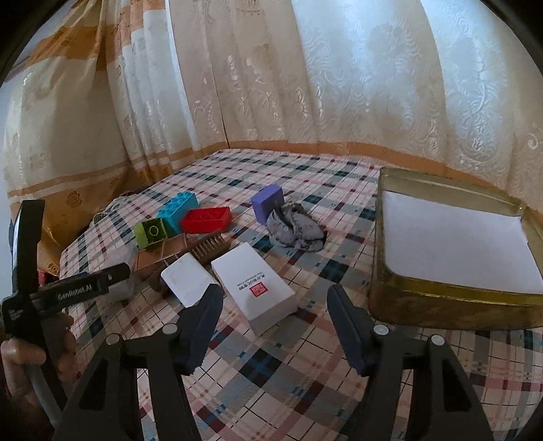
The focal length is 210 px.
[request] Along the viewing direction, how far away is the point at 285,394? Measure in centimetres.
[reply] 10.8 centimetres
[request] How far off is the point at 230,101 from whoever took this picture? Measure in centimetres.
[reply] 48.9 centimetres
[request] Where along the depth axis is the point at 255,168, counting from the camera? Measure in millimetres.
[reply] 434 millimetres
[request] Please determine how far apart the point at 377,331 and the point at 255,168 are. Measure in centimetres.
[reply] 41.6 centimetres
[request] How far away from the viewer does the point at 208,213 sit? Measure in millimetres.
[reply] 266 millimetres
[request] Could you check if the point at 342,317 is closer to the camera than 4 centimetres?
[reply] no
